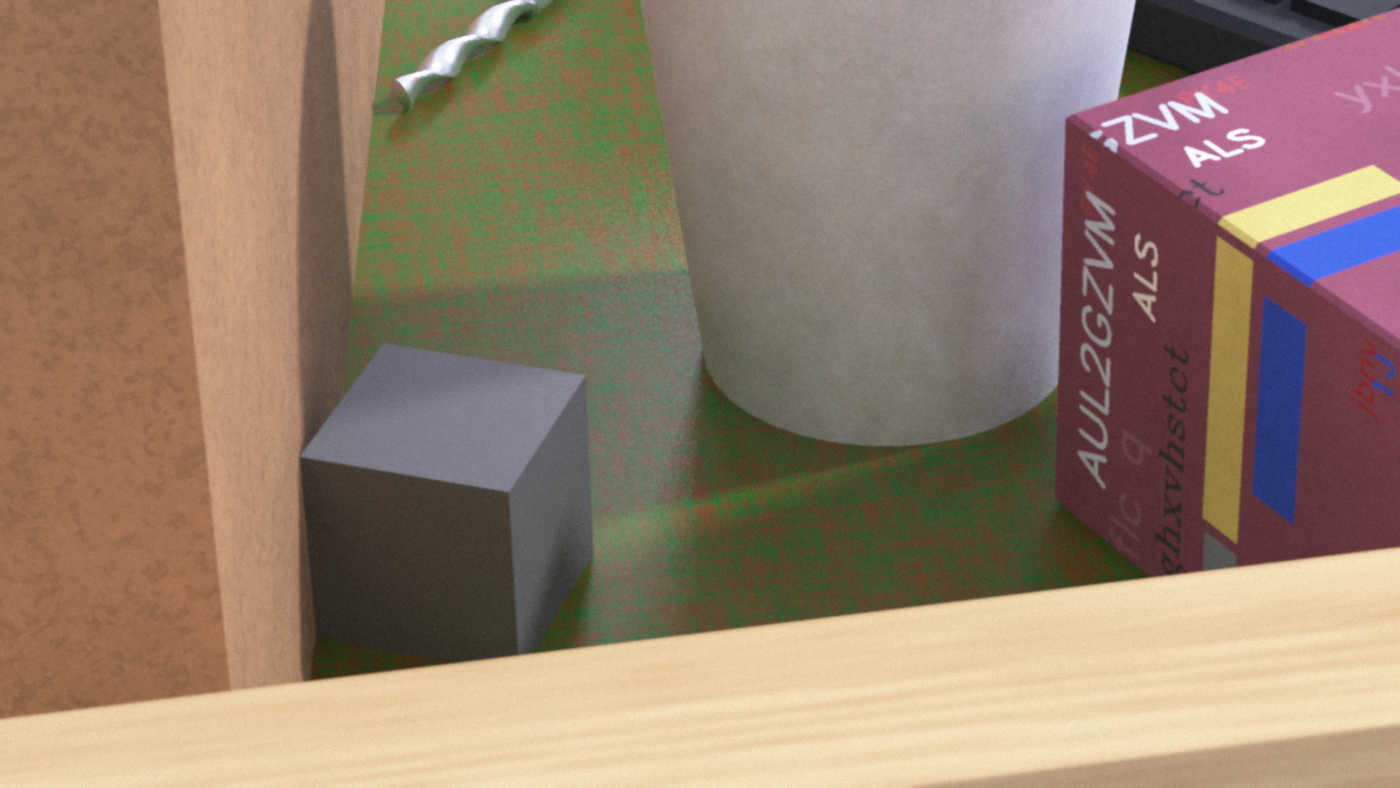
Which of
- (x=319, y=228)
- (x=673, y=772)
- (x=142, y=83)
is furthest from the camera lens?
(x=319, y=228)

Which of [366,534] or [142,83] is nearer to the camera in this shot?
[142,83]

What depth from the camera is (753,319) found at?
61.7 centimetres

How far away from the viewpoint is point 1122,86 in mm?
716

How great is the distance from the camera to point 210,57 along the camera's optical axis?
1.568 ft

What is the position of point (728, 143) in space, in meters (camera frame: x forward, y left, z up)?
(0.598, -0.004, 0.036)

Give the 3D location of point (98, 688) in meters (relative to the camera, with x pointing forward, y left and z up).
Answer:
(0.481, 0.070, -0.034)

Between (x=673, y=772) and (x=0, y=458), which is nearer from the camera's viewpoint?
(x=673, y=772)

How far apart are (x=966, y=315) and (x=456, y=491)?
0.089 meters

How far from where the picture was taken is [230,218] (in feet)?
1.621

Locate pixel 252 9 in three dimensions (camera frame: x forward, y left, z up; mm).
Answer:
(525, 57, 49)

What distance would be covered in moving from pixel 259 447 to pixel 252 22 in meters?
0.054

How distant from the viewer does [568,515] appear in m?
0.586

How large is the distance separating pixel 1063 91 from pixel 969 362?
0.153ft

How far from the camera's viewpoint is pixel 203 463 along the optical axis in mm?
464

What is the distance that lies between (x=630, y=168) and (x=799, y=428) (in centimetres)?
8.7

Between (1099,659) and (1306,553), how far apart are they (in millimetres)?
271

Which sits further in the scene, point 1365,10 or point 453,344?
point 1365,10

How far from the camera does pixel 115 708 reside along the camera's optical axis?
0.286 meters

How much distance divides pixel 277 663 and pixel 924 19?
0.128 metres

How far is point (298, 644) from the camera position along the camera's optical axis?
1.842 ft

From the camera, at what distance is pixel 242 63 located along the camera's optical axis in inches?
20.14

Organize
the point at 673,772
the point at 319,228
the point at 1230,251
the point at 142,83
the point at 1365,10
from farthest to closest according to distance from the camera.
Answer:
1. the point at 1365,10
2. the point at 319,228
3. the point at 1230,251
4. the point at 142,83
5. the point at 673,772
